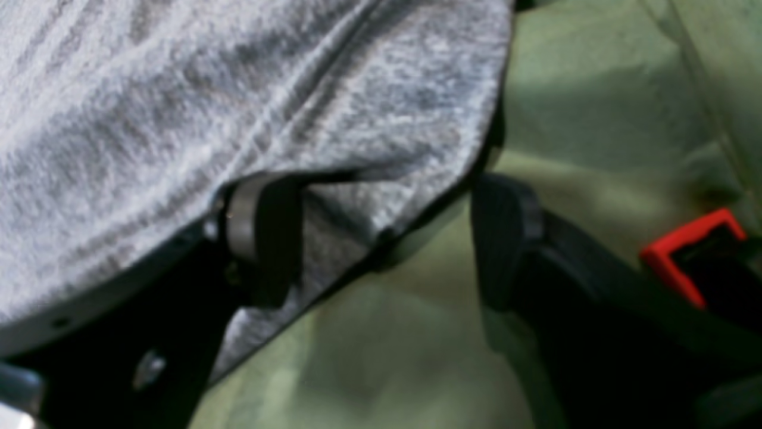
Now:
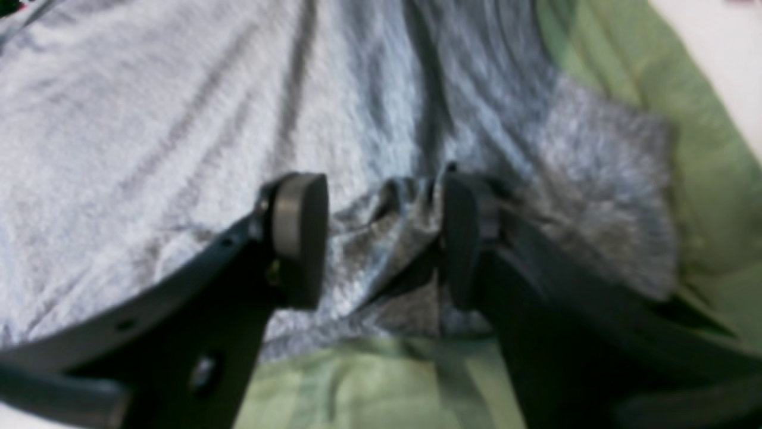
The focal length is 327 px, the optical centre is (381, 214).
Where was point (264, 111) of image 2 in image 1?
out of view
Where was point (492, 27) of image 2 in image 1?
out of view
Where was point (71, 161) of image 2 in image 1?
out of view
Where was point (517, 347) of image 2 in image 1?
on the gripper
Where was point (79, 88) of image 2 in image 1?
out of view
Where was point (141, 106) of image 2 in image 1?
out of view
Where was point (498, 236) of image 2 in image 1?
on the gripper
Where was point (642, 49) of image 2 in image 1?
out of view
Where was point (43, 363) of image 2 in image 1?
on the gripper
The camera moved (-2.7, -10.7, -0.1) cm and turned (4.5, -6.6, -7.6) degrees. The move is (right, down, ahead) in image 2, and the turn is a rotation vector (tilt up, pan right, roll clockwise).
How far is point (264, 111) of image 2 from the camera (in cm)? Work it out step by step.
Same point in image 1: out of view, so can't triangulate
Depth: about 20.4 cm
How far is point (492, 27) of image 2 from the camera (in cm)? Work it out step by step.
Same point in image 1: out of view, so can't triangulate
Depth: about 18.2 cm
